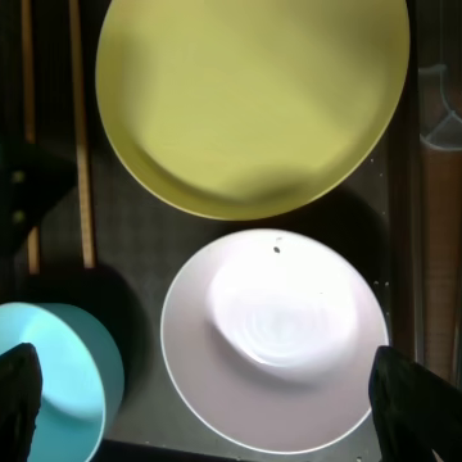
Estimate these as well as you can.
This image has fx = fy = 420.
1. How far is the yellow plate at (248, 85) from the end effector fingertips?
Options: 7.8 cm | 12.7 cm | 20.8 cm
20.8 cm
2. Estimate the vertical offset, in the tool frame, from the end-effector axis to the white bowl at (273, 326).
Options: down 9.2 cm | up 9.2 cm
down 9.2 cm
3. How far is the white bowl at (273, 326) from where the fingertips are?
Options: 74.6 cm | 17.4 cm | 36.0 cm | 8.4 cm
17.4 cm
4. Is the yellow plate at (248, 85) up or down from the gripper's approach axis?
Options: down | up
up
